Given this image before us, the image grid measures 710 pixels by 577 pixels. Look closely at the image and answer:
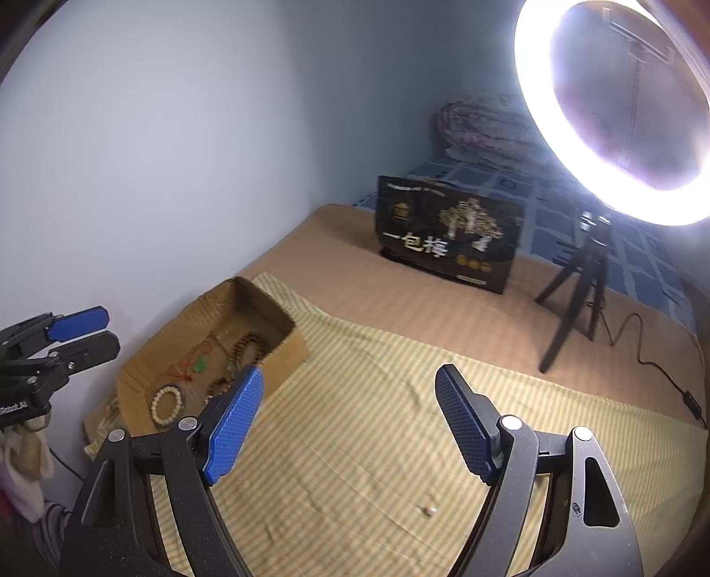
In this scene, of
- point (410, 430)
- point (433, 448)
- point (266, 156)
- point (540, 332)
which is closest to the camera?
point (433, 448)

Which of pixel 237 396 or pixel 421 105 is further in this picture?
pixel 421 105

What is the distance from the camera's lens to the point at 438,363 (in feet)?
1.03

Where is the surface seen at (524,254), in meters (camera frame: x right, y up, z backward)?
(0.336, 0.077, -0.443)

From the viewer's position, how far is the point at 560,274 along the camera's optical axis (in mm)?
294

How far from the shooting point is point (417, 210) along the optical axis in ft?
1.31

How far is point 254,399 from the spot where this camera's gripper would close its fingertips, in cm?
5.0

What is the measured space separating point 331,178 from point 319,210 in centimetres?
9.1

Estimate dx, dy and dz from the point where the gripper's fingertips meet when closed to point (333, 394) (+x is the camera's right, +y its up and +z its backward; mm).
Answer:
(-20, -80, -175)

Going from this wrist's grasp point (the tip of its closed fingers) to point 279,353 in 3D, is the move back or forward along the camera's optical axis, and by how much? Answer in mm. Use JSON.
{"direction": "forward", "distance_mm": 157}

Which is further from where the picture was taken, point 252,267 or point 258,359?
point 252,267

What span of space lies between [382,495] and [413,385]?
133 mm

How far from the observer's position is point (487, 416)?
72 mm

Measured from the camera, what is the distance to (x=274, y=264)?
20.04 inches

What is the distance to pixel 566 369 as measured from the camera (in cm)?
26.8

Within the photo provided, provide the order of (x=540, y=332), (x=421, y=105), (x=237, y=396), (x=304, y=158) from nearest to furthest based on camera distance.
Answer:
1. (x=237, y=396)
2. (x=540, y=332)
3. (x=304, y=158)
4. (x=421, y=105)

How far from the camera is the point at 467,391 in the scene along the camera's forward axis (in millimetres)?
87

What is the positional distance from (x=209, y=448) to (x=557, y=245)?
2.215 feet

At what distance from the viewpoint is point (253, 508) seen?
0.21 m

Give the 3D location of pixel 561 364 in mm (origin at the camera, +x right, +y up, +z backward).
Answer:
(285, -93, -276)

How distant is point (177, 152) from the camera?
0.34 metres

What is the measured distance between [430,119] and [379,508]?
1.16 meters

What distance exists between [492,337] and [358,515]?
274mm

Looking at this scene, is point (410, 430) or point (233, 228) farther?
point (233, 228)

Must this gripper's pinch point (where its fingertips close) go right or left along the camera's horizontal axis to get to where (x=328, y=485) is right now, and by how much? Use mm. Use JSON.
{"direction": "left", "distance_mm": 22}

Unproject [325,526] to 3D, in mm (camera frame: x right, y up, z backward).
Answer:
(-23, -222, -192)

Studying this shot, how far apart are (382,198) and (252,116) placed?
295 mm
